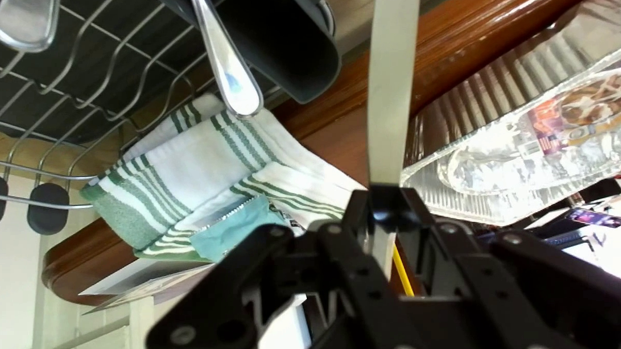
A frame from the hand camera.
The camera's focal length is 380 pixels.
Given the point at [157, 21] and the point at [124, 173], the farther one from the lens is the point at [124, 173].
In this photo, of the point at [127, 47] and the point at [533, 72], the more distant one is the point at [127, 47].
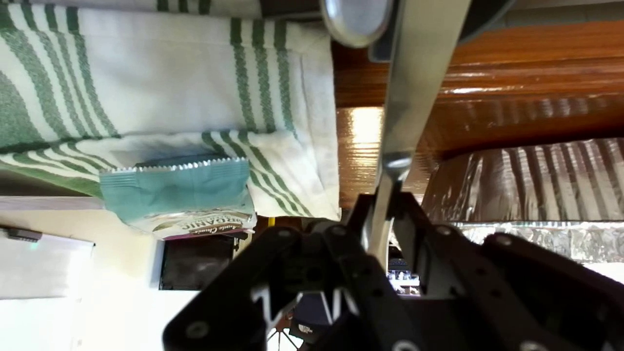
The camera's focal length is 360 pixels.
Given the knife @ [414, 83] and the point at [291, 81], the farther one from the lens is the point at [291, 81].
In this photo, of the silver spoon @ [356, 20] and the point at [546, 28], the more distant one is the point at [546, 28].
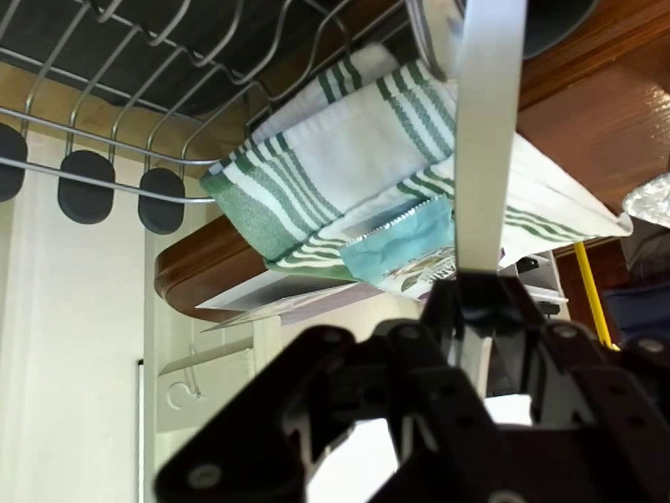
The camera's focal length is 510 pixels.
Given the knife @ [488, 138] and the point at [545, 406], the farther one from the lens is the knife @ [488, 138].
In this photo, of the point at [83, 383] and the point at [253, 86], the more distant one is the point at [83, 383].
